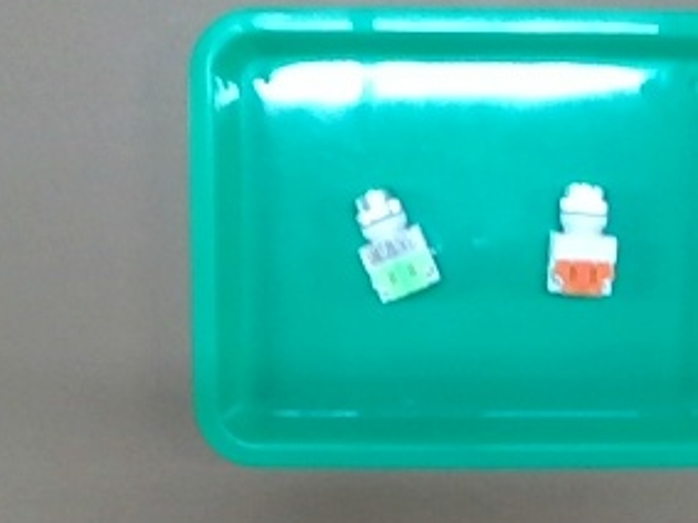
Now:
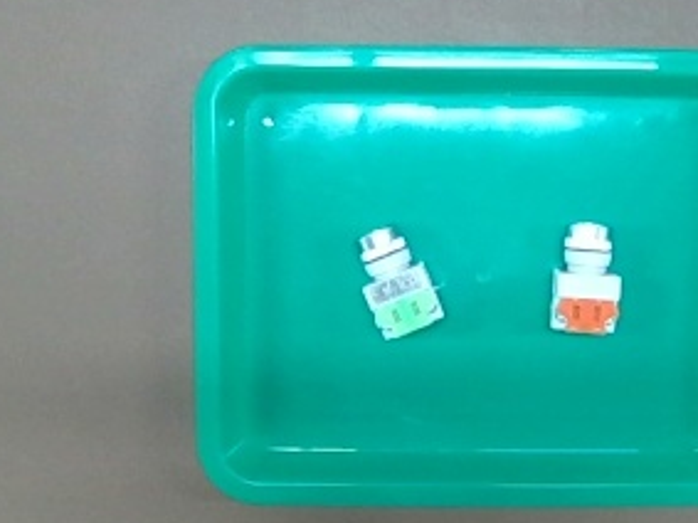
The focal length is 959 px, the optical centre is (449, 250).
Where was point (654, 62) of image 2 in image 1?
[650, 25]
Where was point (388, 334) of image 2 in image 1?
[384, 297]
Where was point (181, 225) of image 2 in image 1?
[178, 189]
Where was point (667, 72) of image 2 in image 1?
[662, 34]
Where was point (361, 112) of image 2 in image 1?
[358, 75]
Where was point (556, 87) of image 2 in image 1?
[552, 50]
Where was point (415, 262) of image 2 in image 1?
[411, 224]
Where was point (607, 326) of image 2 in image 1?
[604, 288]
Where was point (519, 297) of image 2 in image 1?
[515, 259]
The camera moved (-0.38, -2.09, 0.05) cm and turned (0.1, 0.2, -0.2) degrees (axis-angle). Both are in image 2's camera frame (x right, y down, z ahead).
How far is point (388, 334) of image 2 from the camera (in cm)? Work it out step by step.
In image 1: (384, 297)
Lens distortion: small
Corrected for the turn = (384, 297) rotated by (-0.1, -0.2, 0.2) degrees = (380, 298)
Parallax in y = 298 − 334 = -36 px
Pixels from centre = 298 − 250 = 48 px
Depth = (focal length × move down − pixels from centre × move ahead) / parallax = (959 × (-2.09) − 48 × 0.05) / (-36) = (-2004.31 − 2.4) / (-36) = -2006.71 / (-36) = 55.7 cm
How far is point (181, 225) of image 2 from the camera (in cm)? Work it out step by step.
In image 1: (178, 189)
Lens distortion: small
Corrected for the turn = (178, 189) rotated by (-0.1, -0.2, 0.2) degrees = (175, 190)
Parallax in y = 190 − 225 = -35 px
Pixels from centre = 190 − 250 = -60 px
Depth = (focal length × move down − pixels from centre × move ahead) / parallax = (959 × (-2.09) − (-60) × 0.05) / (-35) = (-2004.31 − (-3)) / (-35) = -2001.31 / (-35) = 57.2 cm
